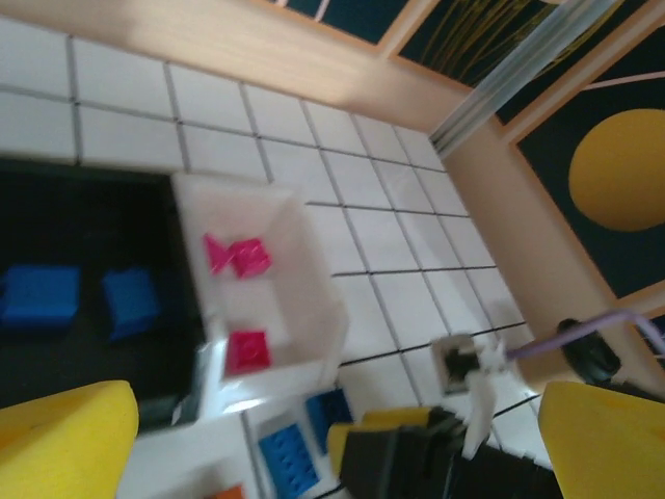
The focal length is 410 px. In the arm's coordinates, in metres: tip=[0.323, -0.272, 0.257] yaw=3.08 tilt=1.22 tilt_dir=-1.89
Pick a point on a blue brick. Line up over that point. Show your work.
Blue brick: at (285, 451)
Going straight down, the gripper lands: below the picture
Offset right in the picture ≈ 0.107 m
Offset up in the picture ≈ 0.046 m
Picture right, in the arm's axes = (cos(yaw), sin(yaw)) = (cos(3.08), sin(3.08)) = (-0.998, 0.062)
Picture up, in the arm's axes = (-sin(yaw), cos(yaw)) = (-0.062, -0.998)
Move = offset right × picture right + offset up × picture up = 0.107 × (-0.998, 0.062) + 0.046 × (-0.062, -0.998) = (-0.110, -0.039) m
Target = tip + move = (0.323, -0.272) + (-0.110, -0.039) = (0.213, -0.311) m
Length of the move = √((-0.110)² + (-0.039)²) = 0.117 m
Lined up before the move (within 0.02 m)? 0.117 ≥ 0.02, so no
